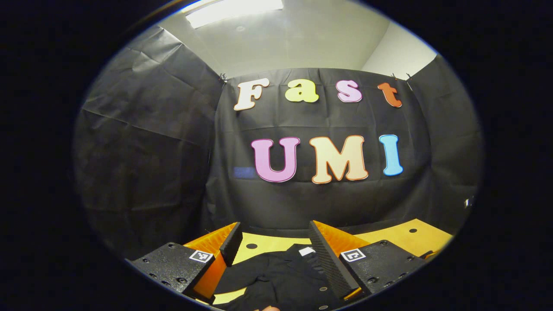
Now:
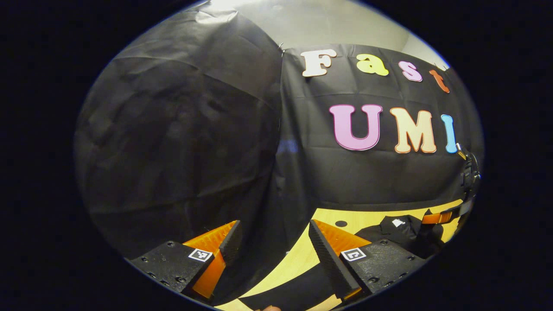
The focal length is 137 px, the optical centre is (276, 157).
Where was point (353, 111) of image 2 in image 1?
[271, 145]
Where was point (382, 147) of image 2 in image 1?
[300, 178]
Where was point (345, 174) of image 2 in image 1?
[265, 203]
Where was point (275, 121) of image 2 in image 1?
[203, 155]
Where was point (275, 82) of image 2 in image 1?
[207, 118]
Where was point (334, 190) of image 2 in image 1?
[257, 217]
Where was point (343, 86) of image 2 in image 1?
[266, 119]
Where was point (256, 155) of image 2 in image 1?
[178, 187]
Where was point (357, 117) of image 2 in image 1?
[275, 151]
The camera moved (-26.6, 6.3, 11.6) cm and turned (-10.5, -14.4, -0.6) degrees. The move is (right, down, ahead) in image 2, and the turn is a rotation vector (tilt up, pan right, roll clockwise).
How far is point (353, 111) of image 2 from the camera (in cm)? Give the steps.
Same point in image 1: (271, 145)
Lens distortion: too large to triangulate
Depth by eye ≈ 65.7 cm
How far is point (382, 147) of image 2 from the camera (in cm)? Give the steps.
Same point in image 1: (300, 178)
Lens distortion: too large to triangulate
Depth by eye ≈ 59.1 cm
